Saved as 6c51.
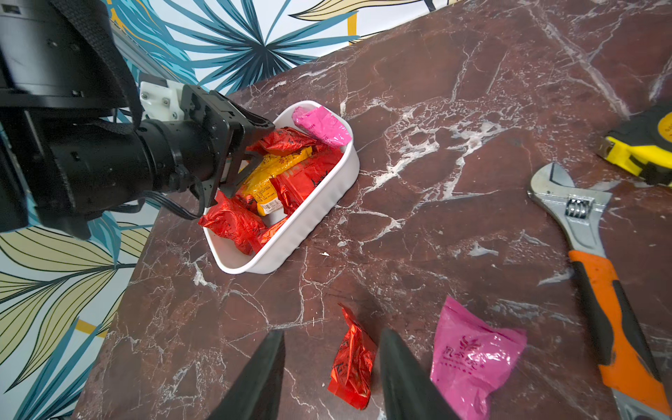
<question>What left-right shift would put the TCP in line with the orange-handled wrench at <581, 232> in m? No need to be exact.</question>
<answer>0.22 metres right.</answer>
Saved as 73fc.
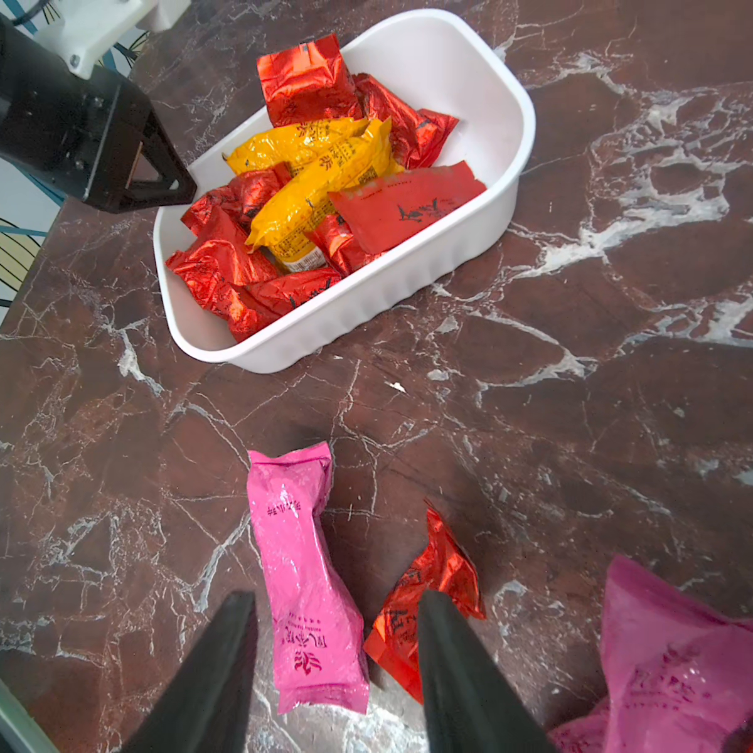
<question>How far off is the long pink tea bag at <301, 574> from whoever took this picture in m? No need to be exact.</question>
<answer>0.23 metres.</answer>
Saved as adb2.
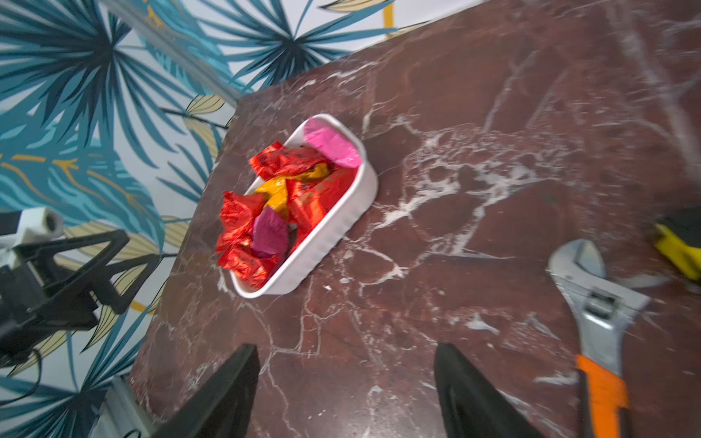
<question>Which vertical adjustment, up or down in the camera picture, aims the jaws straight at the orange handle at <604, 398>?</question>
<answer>Down.</answer>
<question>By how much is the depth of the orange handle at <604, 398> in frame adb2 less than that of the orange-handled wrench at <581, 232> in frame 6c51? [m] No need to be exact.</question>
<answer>0.04 metres.</answer>
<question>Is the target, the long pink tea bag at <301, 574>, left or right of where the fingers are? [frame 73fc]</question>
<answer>Left.</answer>
